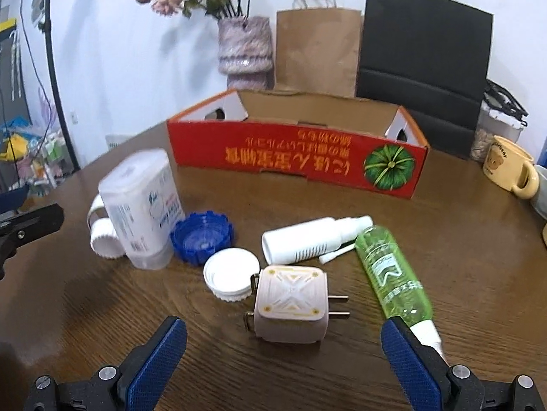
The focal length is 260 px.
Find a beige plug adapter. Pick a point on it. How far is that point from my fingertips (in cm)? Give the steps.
Where the fingertips would meet: at (286, 316), depth ≈ 12.9 cm
Beige plug adapter: at (291, 296), depth ≈ 14.8 cm
Forward = object depth - fingertip depth = 14.8 - 12.9 = 1.9 cm
Right of the fingertips ≈ 0.3 cm
Down from the fingertips ≈ -0.7 cm
Distance = sqrt(forward^2 + right^2 + down^2) = sqrt(1.9^2 + 0.3^2 + (-0.7)^2) = 2.0 cm
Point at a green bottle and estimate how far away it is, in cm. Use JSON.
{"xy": [398, 288], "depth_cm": 15.5}
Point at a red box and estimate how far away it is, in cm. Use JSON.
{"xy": [315, 136], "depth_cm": 26.2}
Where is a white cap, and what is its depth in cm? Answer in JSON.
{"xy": [228, 271], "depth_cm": 18.1}
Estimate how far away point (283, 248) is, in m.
0.189
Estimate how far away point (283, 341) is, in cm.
15.6
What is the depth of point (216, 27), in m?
0.522
